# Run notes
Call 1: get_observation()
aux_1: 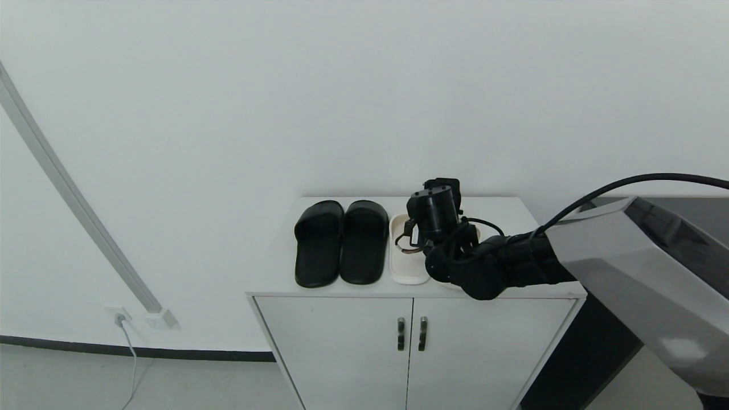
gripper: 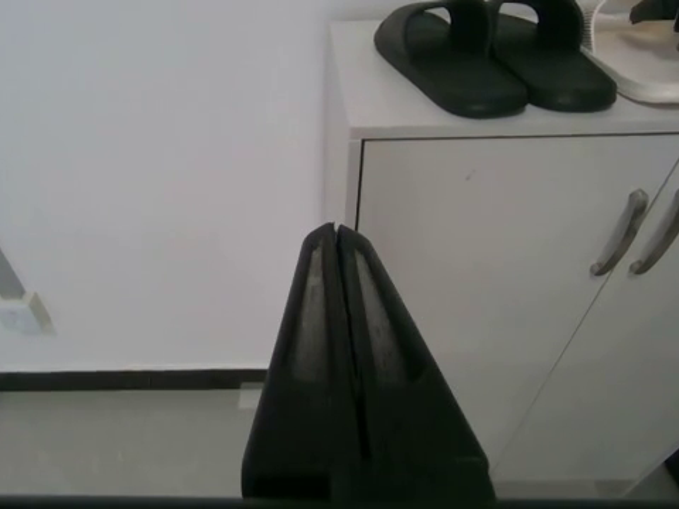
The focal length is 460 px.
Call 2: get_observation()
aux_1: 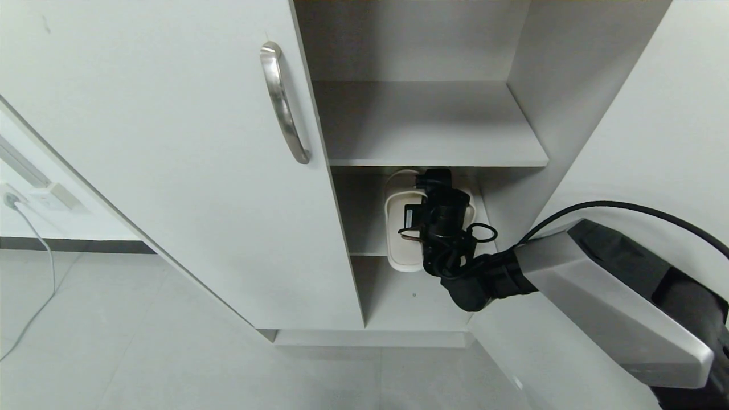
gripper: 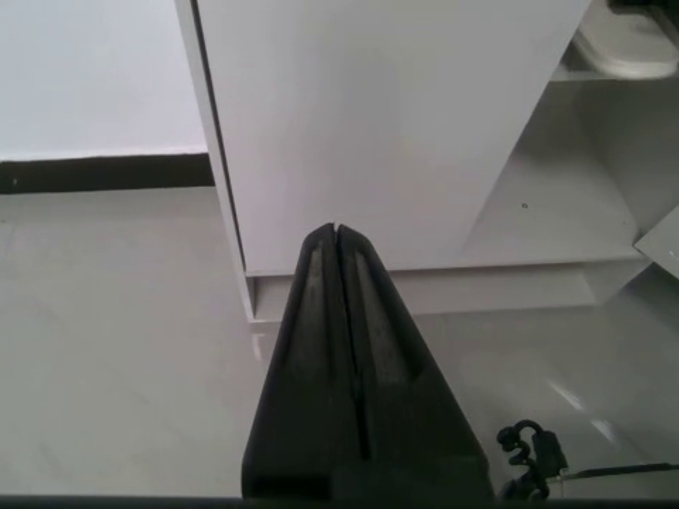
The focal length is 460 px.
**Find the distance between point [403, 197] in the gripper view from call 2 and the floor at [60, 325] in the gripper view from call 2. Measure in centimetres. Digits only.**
52.0

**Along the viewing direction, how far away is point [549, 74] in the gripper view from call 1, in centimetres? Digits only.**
38.8

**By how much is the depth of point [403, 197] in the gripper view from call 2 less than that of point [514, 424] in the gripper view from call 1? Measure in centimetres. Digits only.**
21.6

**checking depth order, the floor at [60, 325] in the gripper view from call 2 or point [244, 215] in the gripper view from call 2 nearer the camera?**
point [244, 215] in the gripper view from call 2

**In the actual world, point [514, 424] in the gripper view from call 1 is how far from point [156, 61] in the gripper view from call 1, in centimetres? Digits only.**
69.2

